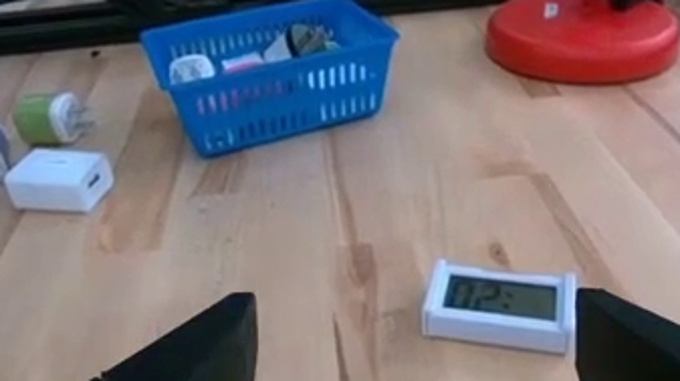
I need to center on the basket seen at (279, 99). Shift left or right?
Left.

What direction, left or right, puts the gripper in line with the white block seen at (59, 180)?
Left.

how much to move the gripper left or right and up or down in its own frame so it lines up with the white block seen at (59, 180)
18.5 cm to the left and 5.7 cm down.

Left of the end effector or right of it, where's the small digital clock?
Right.

